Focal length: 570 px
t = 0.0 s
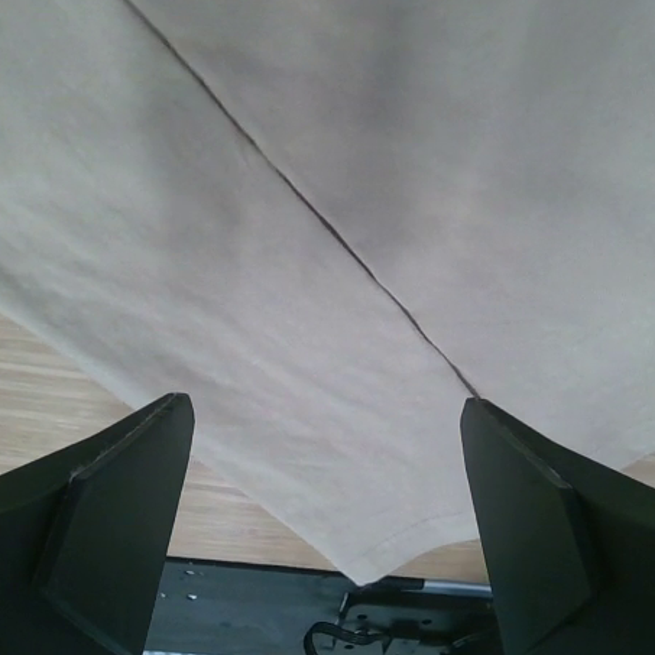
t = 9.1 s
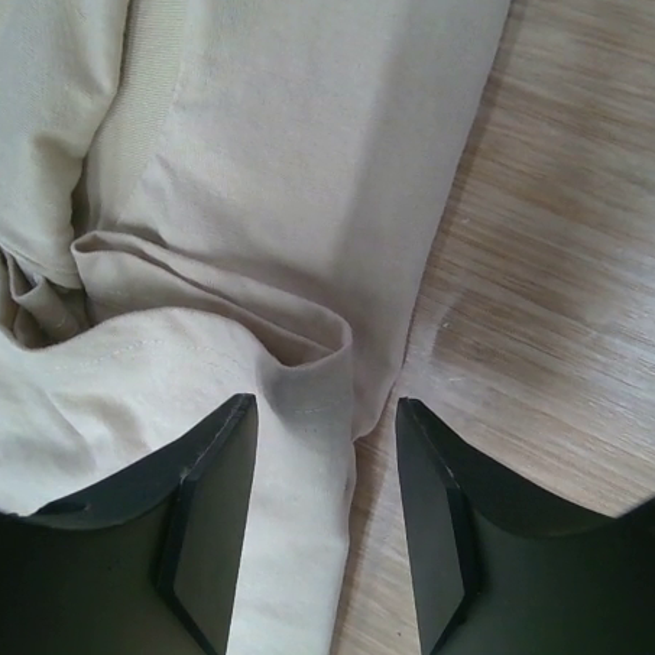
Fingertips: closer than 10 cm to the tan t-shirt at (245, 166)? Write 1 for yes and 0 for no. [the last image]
1
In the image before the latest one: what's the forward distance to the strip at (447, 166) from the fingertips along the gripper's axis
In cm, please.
Approximately 7.7 cm.
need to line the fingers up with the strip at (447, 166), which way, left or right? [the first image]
Right.
